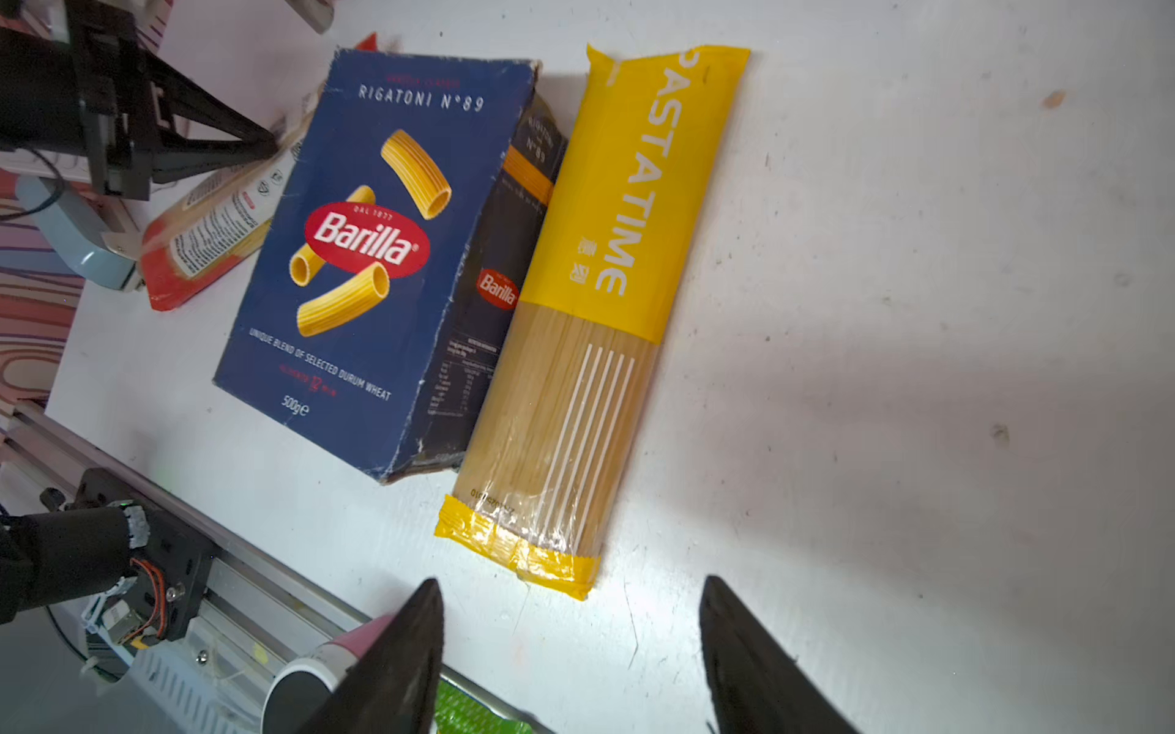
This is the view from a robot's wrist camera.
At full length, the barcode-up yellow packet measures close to 0.261 meters.
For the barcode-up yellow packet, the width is 0.077 meters.
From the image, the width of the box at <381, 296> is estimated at 0.148 meters.
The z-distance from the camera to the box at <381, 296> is 0.204 meters.
